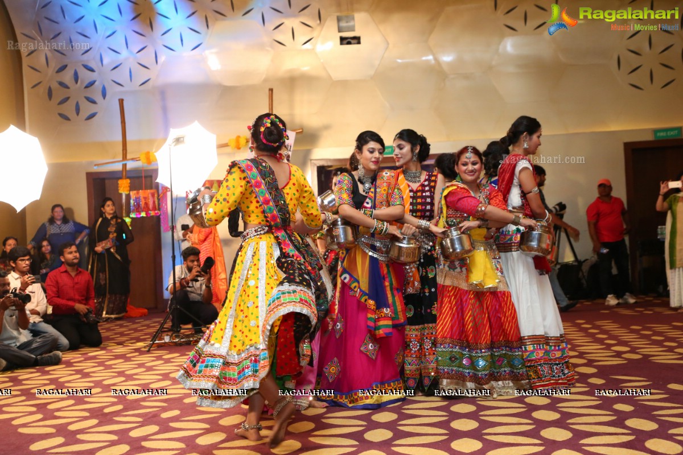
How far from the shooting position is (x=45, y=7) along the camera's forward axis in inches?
364

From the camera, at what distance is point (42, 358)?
17.3 ft

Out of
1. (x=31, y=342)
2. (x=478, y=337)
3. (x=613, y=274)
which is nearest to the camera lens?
(x=478, y=337)

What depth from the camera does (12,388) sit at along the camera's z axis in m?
4.37

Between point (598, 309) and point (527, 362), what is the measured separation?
4.14 m

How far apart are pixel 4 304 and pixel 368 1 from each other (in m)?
6.17

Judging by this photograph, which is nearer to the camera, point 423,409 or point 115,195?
point 423,409

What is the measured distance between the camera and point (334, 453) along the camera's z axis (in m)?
2.71

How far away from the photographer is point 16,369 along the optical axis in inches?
201

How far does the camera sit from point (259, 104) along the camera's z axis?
9.09 meters

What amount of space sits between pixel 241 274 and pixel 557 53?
23.1 feet

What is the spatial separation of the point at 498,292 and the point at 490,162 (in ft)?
2.74

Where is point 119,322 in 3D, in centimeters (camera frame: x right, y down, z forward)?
(-279, 119, 831)

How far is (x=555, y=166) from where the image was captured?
8.73 m

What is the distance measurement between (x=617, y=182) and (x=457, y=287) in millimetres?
5890

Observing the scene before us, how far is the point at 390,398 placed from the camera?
3.60 metres

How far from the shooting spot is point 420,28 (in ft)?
29.1

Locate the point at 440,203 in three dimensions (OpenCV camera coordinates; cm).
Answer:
(58, -14, 388)

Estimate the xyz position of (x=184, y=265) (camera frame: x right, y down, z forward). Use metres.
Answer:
(-1.60, 0.39, 6.74)

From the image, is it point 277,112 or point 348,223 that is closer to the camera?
point 348,223

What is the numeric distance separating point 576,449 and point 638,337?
3117 mm

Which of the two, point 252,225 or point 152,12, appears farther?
point 152,12

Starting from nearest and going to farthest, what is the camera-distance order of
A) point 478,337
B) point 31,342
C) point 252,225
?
1. point 252,225
2. point 478,337
3. point 31,342
